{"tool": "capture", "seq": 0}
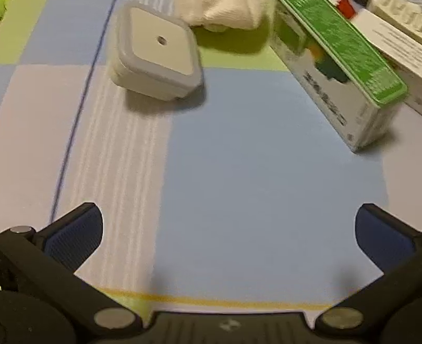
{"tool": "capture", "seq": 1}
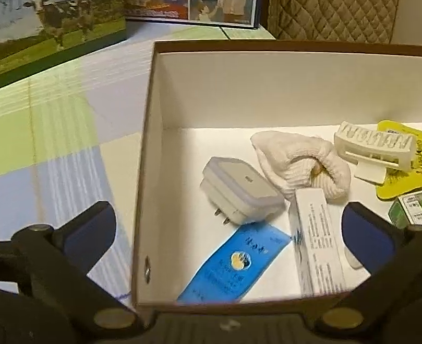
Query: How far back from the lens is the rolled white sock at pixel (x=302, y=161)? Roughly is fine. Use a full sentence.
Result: The distance between the lens and the rolled white sock at pixel (x=302, y=161) is 35 cm.
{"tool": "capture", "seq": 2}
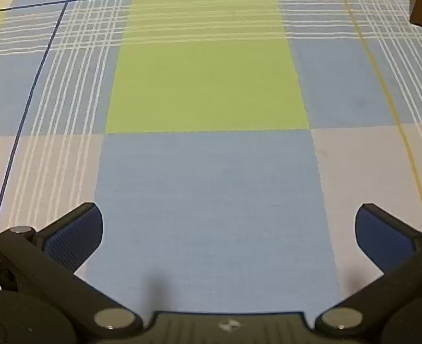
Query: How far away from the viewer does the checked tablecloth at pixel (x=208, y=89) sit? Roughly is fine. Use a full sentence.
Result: Measured from the camera, the checked tablecloth at pixel (x=208, y=89) is 29 cm away.
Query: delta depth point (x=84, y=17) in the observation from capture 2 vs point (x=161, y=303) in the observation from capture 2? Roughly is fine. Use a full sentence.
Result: Subtracting the depth of point (x=161, y=303) in the observation from capture 2 from that of point (x=84, y=17) in the observation from capture 2 gives 13 cm.
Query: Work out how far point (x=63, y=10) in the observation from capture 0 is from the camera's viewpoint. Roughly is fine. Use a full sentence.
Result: Point (x=63, y=10) in the observation from capture 0 lies at roughly 33 cm from the camera.
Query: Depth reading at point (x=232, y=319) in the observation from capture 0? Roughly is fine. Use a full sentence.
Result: The distance between the camera and point (x=232, y=319) in the observation from capture 0 comes out to 6 cm.
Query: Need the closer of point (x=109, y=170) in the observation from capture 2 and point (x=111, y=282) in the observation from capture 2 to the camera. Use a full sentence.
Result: Checking point (x=109, y=170) in the observation from capture 2 against point (x=111, y=282) in the observation from capture 2, the one with less depth is point (x=111, y=282) in the observation from capture 2.
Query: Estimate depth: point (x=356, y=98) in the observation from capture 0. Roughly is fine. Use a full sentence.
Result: In camera coordinates, point (x=356, y=98) in the observation from capture 0 has a depth of 22 cm.
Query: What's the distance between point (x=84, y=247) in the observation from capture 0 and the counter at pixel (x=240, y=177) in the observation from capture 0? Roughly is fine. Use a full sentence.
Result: Point (x=84, y=247) in the observation from capture 0 and the counter at pixel (x=240, y=177) in the observation from capture 0 are 14 cm apart.
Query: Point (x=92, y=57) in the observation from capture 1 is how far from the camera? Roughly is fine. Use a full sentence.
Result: Point (x=92, y=57) in the observation from capture 1 is at a depth of 52 cm.
